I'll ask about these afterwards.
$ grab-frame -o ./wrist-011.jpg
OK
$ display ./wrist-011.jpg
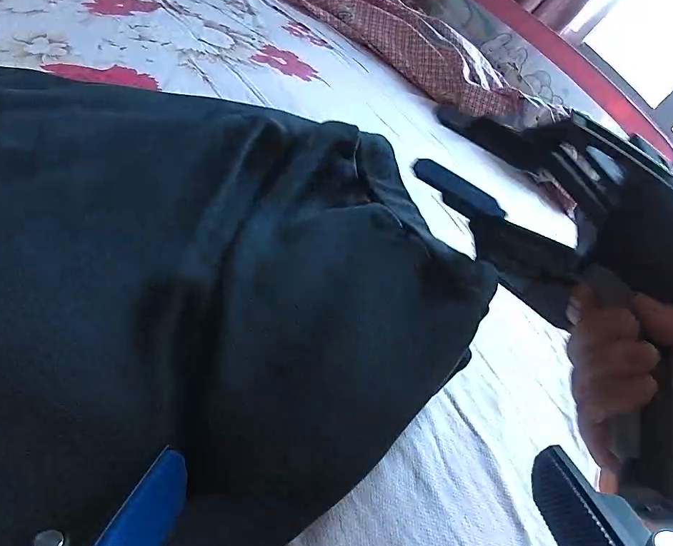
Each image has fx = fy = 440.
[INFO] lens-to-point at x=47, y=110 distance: 0.166m.
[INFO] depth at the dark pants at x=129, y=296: 0.146m.
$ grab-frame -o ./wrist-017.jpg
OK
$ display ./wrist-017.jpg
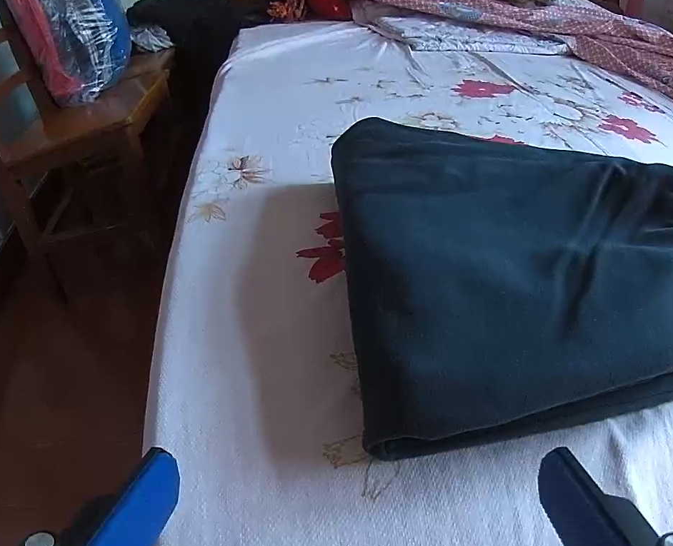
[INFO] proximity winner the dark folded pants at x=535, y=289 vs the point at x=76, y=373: The dark folded pants at x=535, y=289.
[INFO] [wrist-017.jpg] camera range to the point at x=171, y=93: 1.150m.
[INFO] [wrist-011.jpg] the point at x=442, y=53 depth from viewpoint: 0.880m.
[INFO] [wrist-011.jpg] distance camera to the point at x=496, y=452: 0.274m.
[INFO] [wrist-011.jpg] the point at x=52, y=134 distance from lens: 0.162m.
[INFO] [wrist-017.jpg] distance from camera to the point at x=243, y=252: 0.334m.
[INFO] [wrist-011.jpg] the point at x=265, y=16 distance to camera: 0.694m.
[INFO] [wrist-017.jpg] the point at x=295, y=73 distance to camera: 0.720m.
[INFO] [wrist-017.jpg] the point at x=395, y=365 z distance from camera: 0.203m.
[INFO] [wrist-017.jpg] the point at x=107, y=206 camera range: 1.167m.
